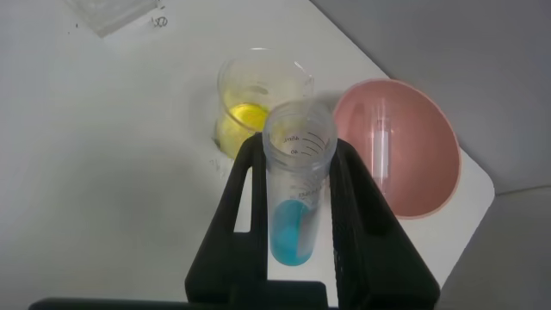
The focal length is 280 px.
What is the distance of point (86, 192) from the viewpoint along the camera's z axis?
0.275m

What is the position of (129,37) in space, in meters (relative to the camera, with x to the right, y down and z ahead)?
(-0.172, -0.144, 0.331)

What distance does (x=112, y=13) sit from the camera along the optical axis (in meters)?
0.328

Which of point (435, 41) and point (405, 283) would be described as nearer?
point (405, 283)

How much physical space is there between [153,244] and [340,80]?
303mm

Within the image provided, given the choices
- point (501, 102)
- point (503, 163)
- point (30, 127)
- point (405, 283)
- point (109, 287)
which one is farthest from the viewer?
point (503, 163)

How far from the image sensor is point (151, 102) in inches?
12.40

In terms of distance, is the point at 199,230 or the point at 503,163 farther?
the point at 503,163

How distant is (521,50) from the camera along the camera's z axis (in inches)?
10.71

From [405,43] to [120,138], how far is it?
1.165ft

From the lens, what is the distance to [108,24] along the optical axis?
0.327 meters

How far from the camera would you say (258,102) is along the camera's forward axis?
0.330m

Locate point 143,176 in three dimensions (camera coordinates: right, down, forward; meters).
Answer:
(-0.136, 0.020, 0.291)

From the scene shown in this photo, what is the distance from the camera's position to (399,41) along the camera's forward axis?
1.156 feet

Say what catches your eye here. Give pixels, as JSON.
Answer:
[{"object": "empty clear tube", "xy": [378, 141]}]

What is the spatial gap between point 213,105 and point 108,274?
20.3cm

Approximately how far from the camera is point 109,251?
10.44 inches
